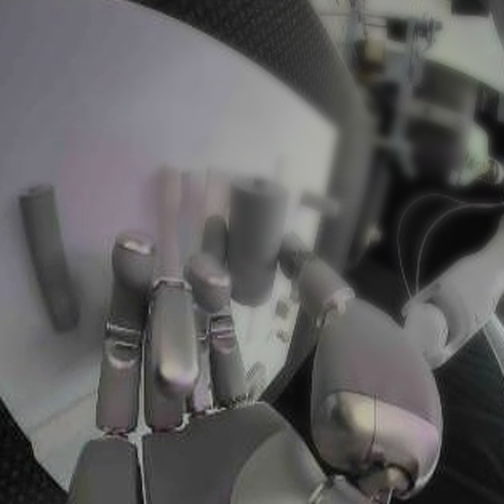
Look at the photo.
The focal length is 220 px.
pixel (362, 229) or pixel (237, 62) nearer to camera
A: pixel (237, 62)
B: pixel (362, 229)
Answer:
A
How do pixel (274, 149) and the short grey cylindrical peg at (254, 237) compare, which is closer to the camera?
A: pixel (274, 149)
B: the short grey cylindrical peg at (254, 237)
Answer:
B
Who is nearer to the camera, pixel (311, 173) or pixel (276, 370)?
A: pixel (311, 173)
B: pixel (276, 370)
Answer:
A
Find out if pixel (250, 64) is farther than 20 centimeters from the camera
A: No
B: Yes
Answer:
A
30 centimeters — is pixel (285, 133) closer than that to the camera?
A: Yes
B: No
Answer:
A
